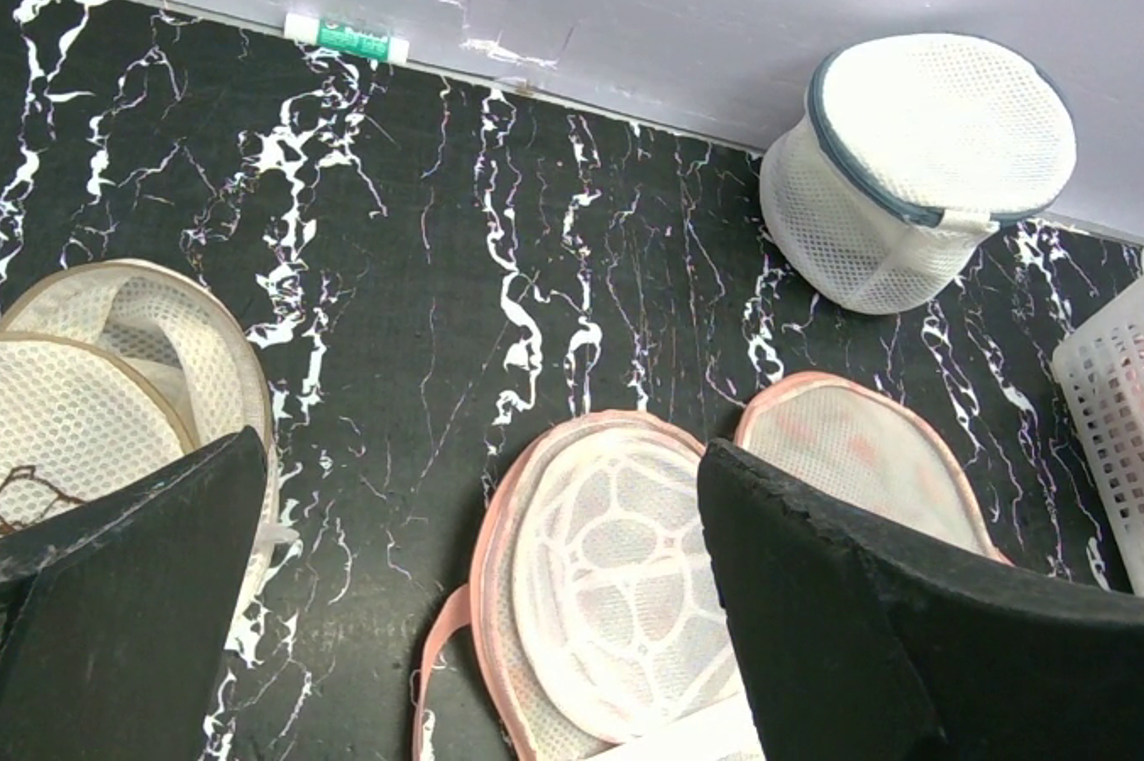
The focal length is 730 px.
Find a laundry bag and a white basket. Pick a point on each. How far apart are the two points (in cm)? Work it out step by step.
Laundry bag: pixel (924, 156), depth ≈ 42.4 cm
White basket: pixel (1129, 372), depth ≈ 48.2 cm
Difference in the image plane ≈ 21.5 cm
Depth difference = 48.2 − 42.4 = 5.8 cm
Distance = √(difference in the image plane² + depth difference²) = √(21.5² + 5.8²) = 22.3 cm
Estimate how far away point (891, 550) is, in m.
0.086
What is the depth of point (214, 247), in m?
0.392
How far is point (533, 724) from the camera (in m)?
0.327
